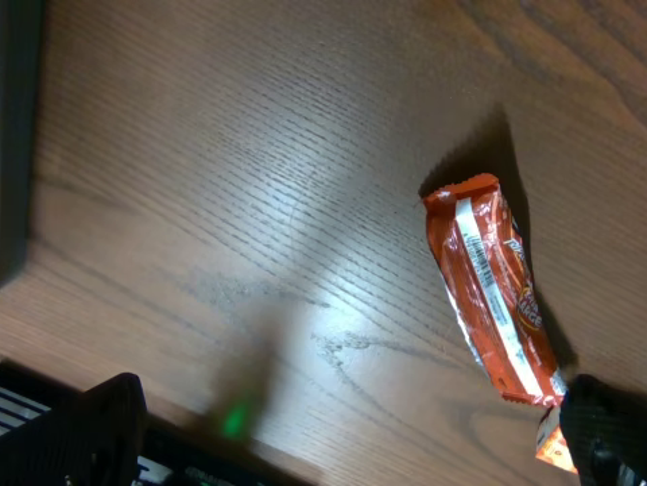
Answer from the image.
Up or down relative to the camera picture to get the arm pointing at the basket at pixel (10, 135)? Up
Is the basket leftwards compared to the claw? Yes
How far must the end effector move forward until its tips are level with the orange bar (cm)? 13.9 cm
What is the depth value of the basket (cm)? 25.2 cm
